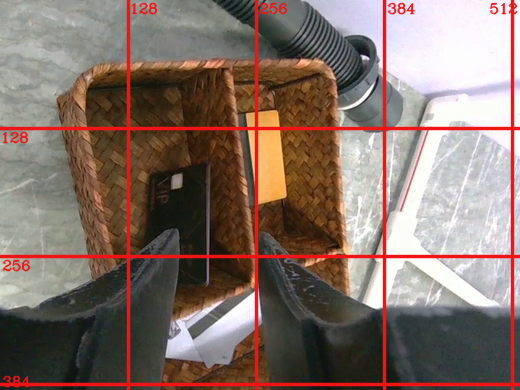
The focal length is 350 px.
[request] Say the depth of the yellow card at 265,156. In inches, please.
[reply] 13.1 inches
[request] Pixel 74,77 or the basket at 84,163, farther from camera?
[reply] pixel 74,77
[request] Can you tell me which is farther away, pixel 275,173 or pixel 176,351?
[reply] pixel 275,173
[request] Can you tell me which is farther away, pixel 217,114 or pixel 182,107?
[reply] pixel 182,107
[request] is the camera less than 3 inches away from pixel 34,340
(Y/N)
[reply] Y
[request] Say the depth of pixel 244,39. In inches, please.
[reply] 12.5 inches
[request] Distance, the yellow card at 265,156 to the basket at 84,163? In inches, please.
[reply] 7.1 inches
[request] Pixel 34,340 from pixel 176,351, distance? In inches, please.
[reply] 11.1 inches
